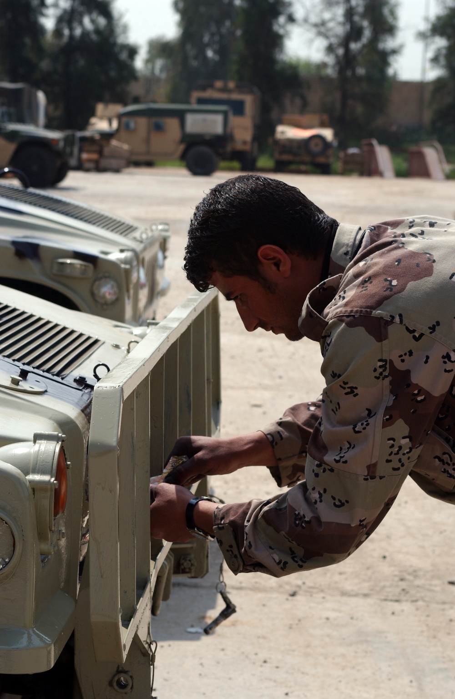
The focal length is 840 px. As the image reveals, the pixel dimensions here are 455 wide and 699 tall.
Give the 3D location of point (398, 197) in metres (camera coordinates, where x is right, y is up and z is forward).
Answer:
(3.88, 3.45, 19.03)

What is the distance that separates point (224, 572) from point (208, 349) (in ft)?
3.71

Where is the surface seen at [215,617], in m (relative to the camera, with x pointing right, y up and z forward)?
(-0.04, -0.99, 3.10)

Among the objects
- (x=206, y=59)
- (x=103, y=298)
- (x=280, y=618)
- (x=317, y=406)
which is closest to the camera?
(x=317, y=406)

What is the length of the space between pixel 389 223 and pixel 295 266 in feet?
0.95

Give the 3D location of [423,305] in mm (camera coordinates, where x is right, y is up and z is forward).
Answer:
(391, 87, 1667)

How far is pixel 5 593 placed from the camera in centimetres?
151

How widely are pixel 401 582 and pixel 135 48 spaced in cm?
4129

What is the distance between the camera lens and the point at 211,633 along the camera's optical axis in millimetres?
2994

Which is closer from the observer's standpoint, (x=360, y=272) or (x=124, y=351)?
(x=360, y=272)

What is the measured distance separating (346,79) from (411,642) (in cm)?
4061

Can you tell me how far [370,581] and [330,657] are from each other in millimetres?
623

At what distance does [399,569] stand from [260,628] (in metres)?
0.77

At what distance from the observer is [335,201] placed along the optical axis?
17.1 meters

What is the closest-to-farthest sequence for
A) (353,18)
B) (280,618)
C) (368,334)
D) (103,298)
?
(368,334), (280,618), (103,298), (353,18)

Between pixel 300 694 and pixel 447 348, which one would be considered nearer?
pixel 447 348

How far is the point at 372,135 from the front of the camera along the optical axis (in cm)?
4188

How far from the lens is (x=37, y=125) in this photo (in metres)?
18.9

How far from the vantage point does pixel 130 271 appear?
3807 millimetres

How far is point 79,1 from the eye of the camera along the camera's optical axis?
133 ft

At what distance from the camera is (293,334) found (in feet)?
6.59

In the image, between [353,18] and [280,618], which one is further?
[353,18]

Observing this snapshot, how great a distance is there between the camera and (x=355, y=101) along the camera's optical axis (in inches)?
1629
